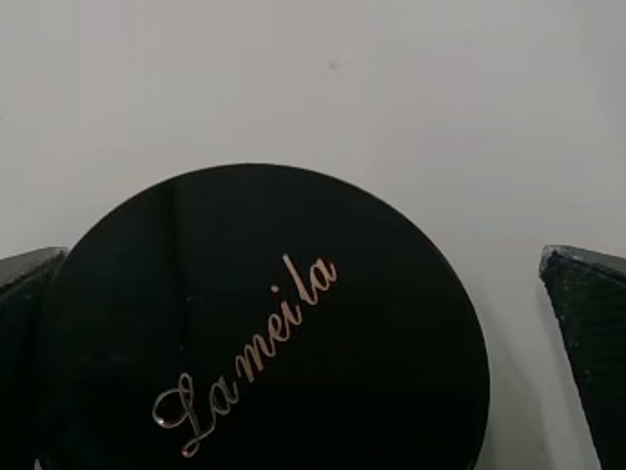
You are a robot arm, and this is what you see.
What depth does the camera see the surface at <262, 378> at? Answer in mm. A rough figure will do. Just the number.
75
Let me know the depth of the black compact located at <264, 387>. Answer in mm. A rough figure will do. Just the number.
75
Checking: how far is the surface at <229, 184> from my camera right now? Answer in mm. A rough figure will do. Just the number.
87
How far is the surface at <563, 274> from me, looking through this camera? Answer in mm. A rough figure will do. Just the number.
95
What's the straight distance from the surface at <262, 378> over to the surface at <236, 365>? Answer in mm. A rough figure will do. Just the number.
3
Give me the depth of the surface at <238, 356>. Answer in mm. A rough figure will do. Just the number.
76
How far from the camera would you say the surface at <215, 265> is? Answer in mm. A rough figure will do. Just the number.
81
